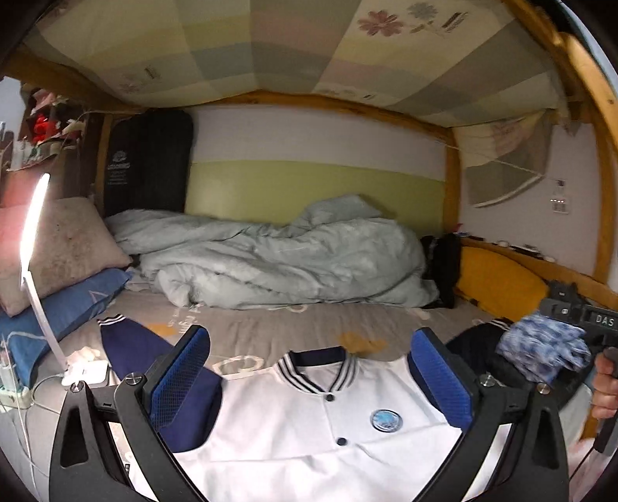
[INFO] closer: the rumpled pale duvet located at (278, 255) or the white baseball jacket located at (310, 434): white baseball jacket
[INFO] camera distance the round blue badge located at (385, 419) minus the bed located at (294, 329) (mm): -342
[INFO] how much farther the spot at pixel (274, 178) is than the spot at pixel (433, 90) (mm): 458
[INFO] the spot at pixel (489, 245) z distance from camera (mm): 955
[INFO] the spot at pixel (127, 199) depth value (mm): 925
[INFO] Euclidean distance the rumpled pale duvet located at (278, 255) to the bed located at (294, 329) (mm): 304
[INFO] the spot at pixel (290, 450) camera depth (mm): 284
